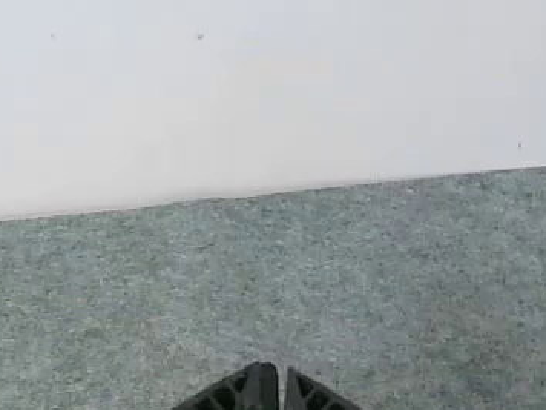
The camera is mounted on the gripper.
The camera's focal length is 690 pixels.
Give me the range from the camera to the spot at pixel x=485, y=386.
About 39.9 centimeters.

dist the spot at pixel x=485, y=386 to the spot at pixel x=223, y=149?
About 22.3 centimeters apart.

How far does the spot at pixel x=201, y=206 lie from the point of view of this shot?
The camera is 48.0 centimeters from the spot at pixel x=201, y=206.

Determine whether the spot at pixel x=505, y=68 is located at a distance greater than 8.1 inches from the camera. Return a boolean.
True

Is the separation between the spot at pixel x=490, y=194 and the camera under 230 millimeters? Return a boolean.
False

